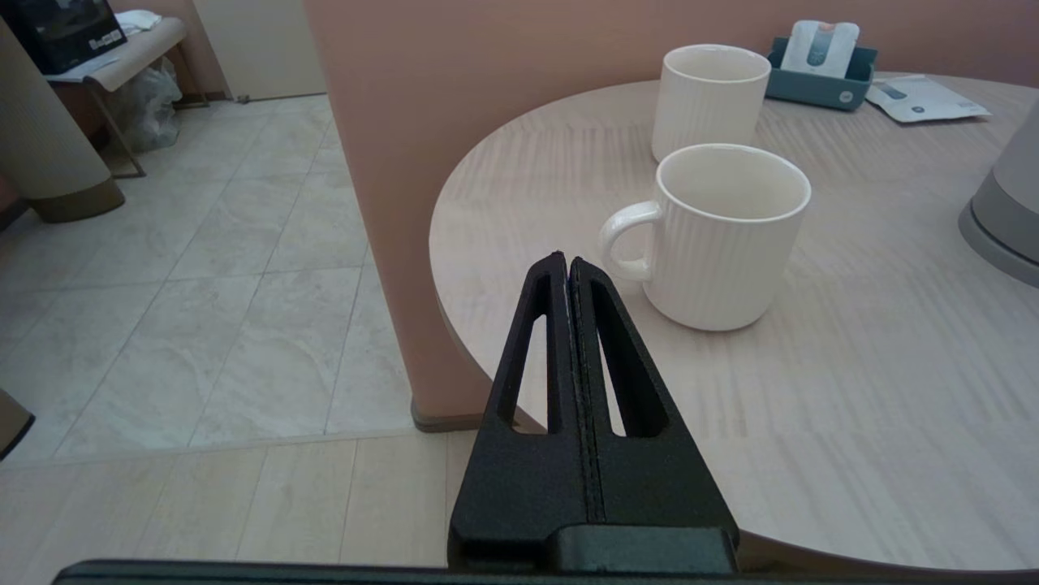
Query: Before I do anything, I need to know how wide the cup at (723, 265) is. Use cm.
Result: Around 8.9 cm, I'd say.
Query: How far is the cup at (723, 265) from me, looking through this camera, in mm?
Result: Roughly 305 mm.
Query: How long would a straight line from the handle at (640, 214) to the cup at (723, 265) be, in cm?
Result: 5.7 cm
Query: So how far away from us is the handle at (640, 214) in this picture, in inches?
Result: That's 12.5 in.
